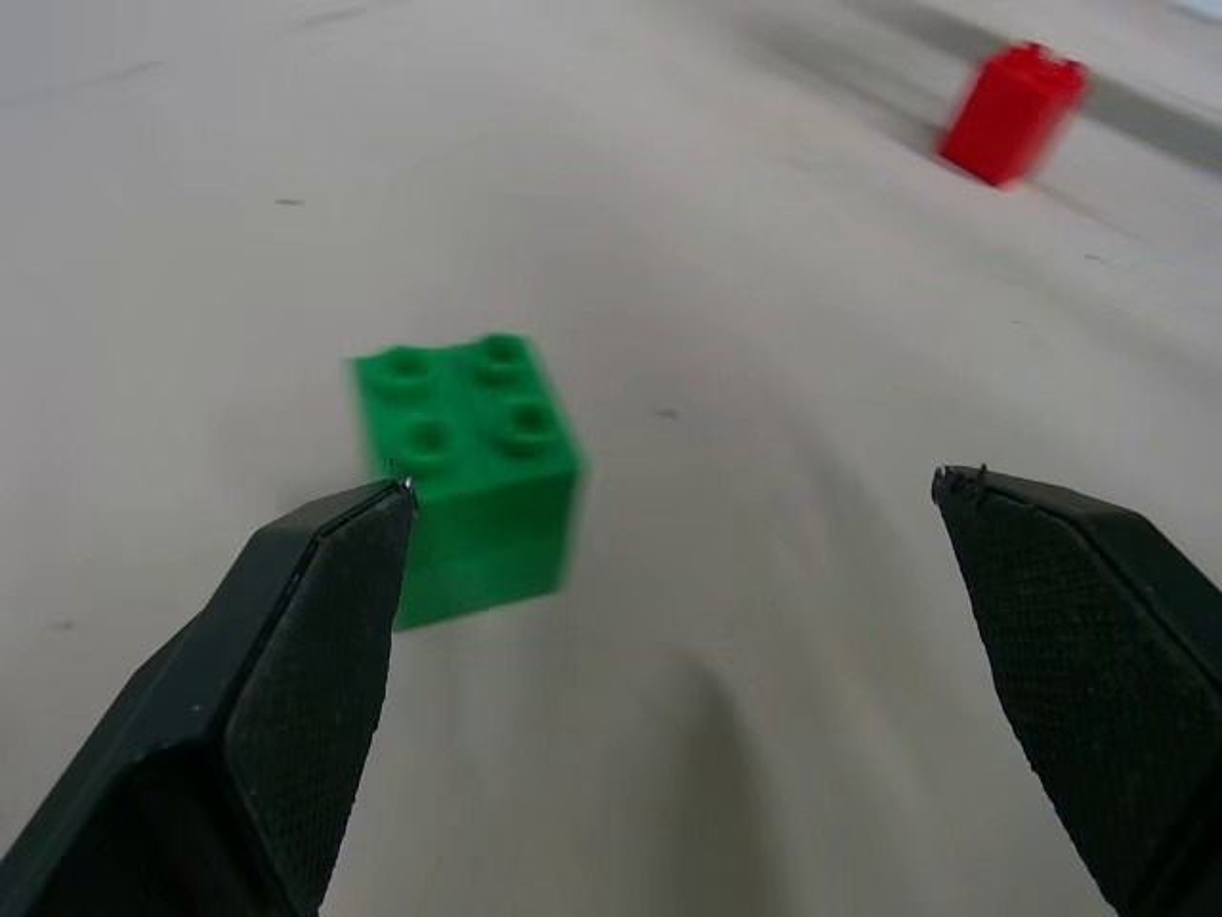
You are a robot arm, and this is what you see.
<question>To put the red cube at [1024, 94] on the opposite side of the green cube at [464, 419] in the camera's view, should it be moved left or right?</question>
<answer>left</answer>
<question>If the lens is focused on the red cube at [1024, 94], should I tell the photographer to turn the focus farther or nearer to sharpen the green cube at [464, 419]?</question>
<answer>nearer</answer>
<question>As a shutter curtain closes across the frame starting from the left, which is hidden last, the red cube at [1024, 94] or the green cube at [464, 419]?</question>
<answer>the red cube</answer>
